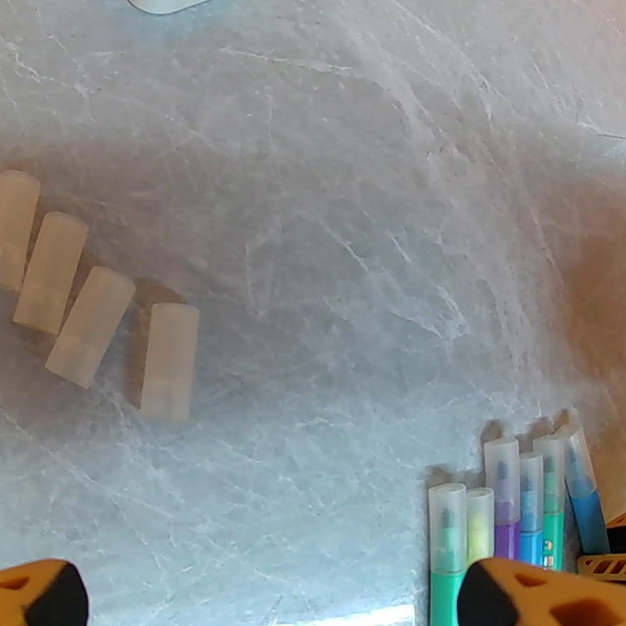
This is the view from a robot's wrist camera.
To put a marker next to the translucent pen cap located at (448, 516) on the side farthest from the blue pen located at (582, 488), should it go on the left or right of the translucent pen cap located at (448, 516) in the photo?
Left.
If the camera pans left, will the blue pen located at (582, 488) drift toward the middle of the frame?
No.
